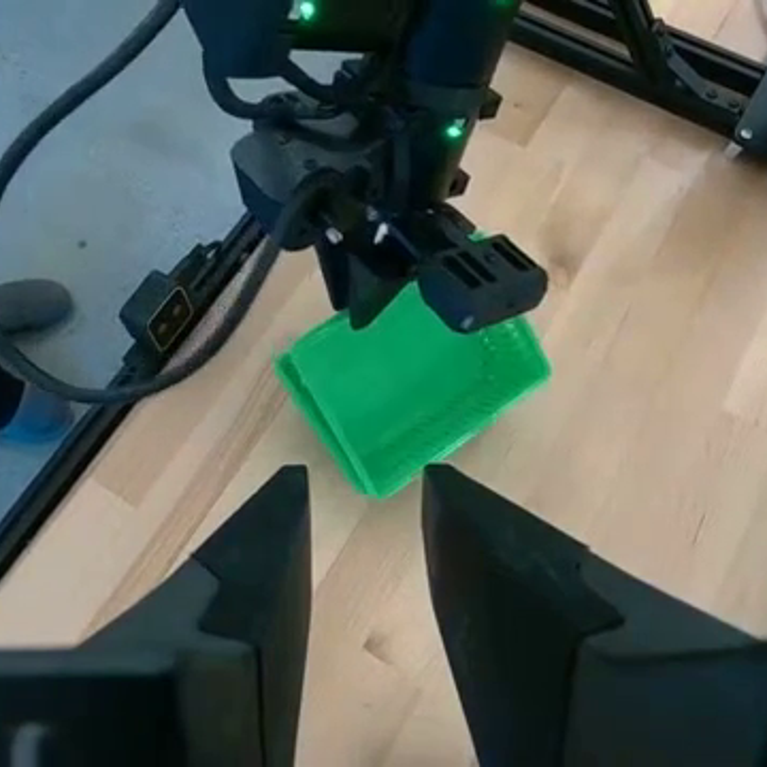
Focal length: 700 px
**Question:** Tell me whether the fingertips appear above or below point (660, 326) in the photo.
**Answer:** The fingertips appear below point (660, 326) in the photo.

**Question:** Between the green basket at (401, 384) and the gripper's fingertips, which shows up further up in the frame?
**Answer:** The green basket at (401, 384) is further up in the frame.

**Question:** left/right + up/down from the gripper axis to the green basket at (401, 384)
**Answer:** It's 2.2 in to the right and 4.7 in down.

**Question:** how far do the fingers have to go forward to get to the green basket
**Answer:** 14.4 in.

